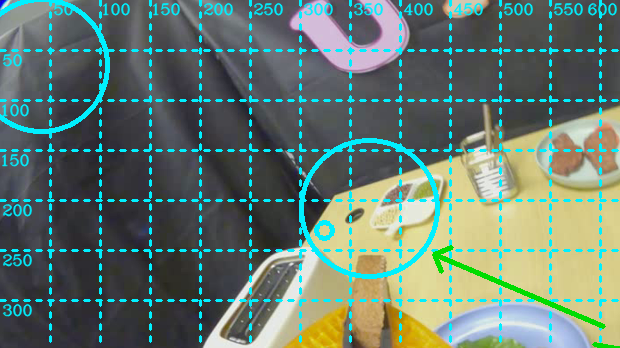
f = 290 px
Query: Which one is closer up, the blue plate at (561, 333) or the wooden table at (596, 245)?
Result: blue plate
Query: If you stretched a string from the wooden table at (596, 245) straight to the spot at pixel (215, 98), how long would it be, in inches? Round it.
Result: 42
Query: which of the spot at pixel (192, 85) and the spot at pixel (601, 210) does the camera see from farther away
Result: spot at pixel (192, 85)
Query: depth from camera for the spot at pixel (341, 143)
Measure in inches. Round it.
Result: 38
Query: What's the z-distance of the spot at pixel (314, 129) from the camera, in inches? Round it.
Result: 39
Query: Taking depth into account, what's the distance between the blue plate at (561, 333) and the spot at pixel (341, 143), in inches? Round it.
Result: 34
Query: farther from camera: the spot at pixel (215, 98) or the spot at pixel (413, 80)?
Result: spot at pixel (215, 98)
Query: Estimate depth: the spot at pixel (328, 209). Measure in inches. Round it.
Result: 36
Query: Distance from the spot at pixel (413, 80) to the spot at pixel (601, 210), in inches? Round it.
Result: 24
